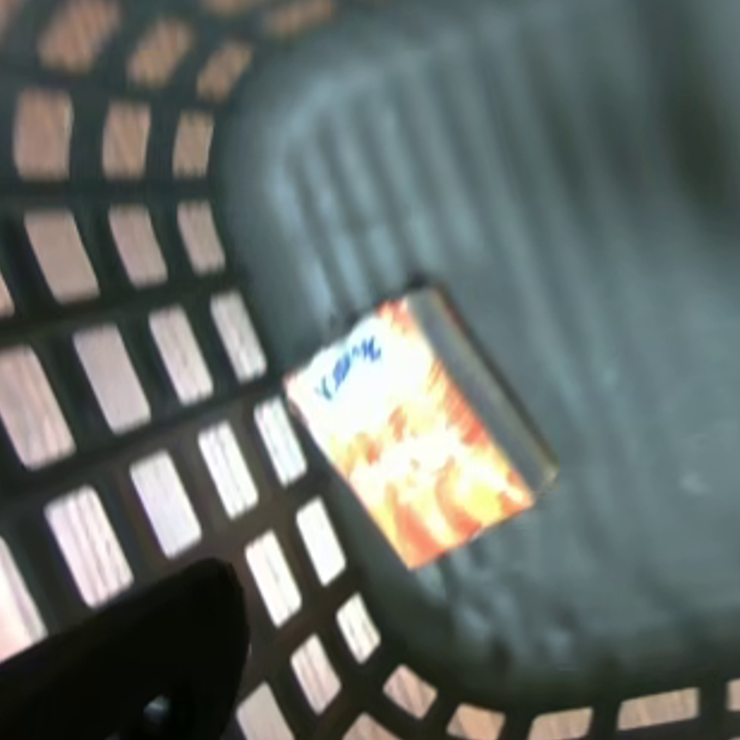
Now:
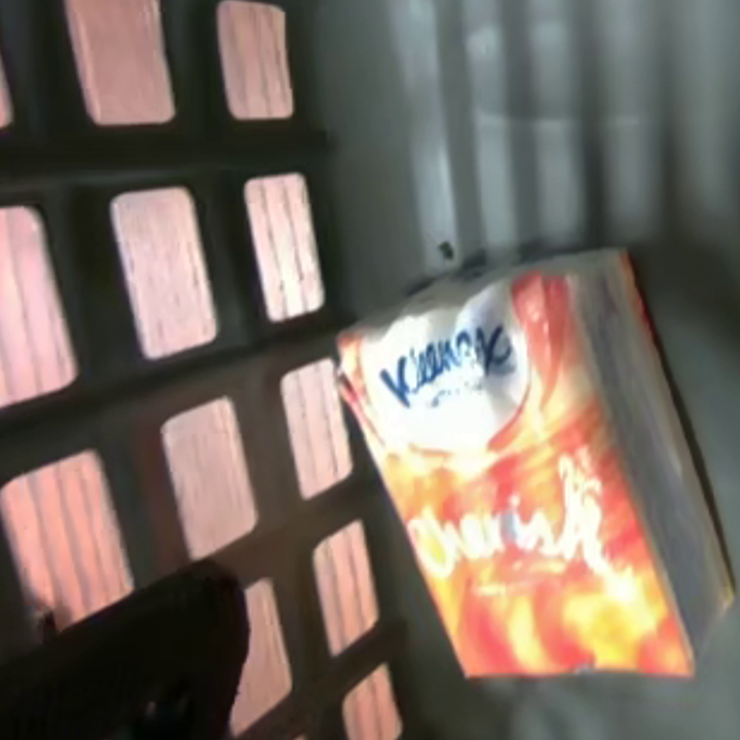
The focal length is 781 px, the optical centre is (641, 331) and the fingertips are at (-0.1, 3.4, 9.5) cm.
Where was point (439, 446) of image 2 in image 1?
[355, 420]
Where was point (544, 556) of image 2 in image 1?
[432, 460]
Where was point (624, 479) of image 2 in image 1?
[463, 399]
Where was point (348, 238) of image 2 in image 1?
[269, 327]
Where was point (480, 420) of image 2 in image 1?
[374, 395]
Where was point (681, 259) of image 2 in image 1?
[466, 282]
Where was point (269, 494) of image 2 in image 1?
[261, 480]
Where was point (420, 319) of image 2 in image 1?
[329, 350]
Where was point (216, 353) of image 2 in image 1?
[214, 399]
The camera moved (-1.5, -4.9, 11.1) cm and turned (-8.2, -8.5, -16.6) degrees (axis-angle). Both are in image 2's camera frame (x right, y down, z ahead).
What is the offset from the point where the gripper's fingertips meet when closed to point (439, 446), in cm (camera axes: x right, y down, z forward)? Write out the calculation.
In image 1: (355, 420)
Lens distortion: small
Without the rotation = (355, 420) rotated by (8.2, 8.5, 16.6) degrees = (482, 242)
Disparity in y = 242 - 446 = -204 px
Pixels from centre = 242 - 331 = -89 px
Depth = (focal length · move down - pixels from centre · move ahead) / disparity = (781 · (-4.9) - (-89) · 11.1) / (-204) = (-3826.9 - (-987.9)) / (-204) = -2839 / (-204) = 13.9 cm
Right of the camera = (x - centre x) · depth / focal length = (439 - 641) · 13.9 / 781 = -3.6 cm
Down from the camera = (y - centre y) · depth / focal length = (446 - 331) · 13.9 / 781 = 2.0 cm
From the fingertips = (right, down, depth) - fingertips = (-3.6, 2.0, 13.9) - (-0.1, 3.4, 9.5) = (-3.5, -1.4, 4.4) cm
Between the fingers? no
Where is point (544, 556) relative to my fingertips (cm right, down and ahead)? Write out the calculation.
In image 1: (432, 460)
Lens distortion: small
Without the rotation = (432, 460) rotated by (8.2, 8.5, 16.6) degrees = (541, 300)
Disparity in y = 300 - 556 = -256 px
Pixels from centre = 300 - 331 = -31 px
Depth = (focal length · move down - pixels from centre · move ahead) / disparity = (781 · (-4.9) - (-31) · 11.1) / (-256) = (-3826.9 - (-344.1)) / (-256) = -3482.8 / (-256) = 13.6 cm
Right of the camera = (x - centre x) · depth / focal length = (544 - 641) · 13.6 / 781 = -1.7 cm
Down from the camera = (y - centre y) · depth / focal length = (556 - 331) · 13.6 / 781 = 3.9 cm
From the fingertips = (right, down, depth) - fingertips = (-1.7, 3.9, 13.6) - (-0.1, 3.4, 9.5) = (-1.6, 0.5, 4.1) cm
Between the fingers? no
